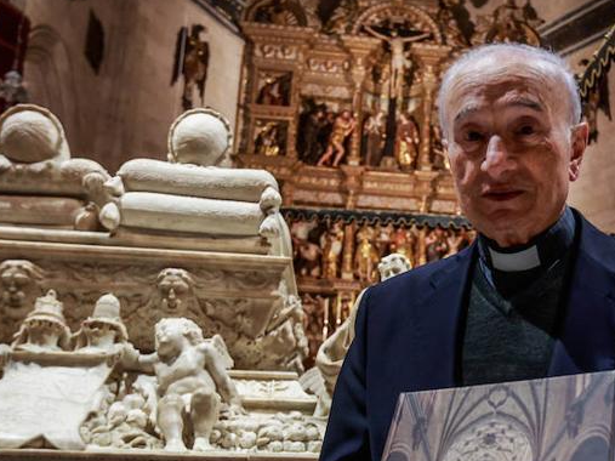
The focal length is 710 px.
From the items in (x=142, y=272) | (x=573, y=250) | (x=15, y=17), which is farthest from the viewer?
(x=15, y=17)

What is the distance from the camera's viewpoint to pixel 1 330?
13.2ft

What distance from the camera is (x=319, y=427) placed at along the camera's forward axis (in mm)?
3096

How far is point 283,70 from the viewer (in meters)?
15.7

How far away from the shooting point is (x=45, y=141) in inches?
172

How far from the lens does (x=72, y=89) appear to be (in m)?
11.9

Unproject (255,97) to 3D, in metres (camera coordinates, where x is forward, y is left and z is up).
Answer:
(15.52, 1.02, 2.77)

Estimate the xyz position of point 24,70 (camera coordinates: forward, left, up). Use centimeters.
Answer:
(1004, 362, 205)

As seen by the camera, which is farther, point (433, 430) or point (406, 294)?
point (406, 294)

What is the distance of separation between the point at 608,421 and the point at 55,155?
419 centimetres

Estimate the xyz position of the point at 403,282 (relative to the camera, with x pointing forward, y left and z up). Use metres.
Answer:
(1.26, -0.18, -0.09)

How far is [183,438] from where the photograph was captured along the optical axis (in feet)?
10.1

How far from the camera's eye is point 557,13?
54.9 feet

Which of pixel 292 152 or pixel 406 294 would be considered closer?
pixel 406 294

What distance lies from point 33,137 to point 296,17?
41.0 feet

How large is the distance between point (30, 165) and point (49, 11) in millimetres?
7428

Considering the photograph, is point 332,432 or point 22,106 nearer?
point 332,432

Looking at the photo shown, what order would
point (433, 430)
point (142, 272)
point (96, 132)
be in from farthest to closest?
point (96, 132) → point (142, 272) → point (433, 430)

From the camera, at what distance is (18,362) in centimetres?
342

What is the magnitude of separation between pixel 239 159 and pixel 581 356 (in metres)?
13.8

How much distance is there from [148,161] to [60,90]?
785 cm

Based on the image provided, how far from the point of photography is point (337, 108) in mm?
15593

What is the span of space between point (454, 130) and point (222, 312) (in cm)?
305
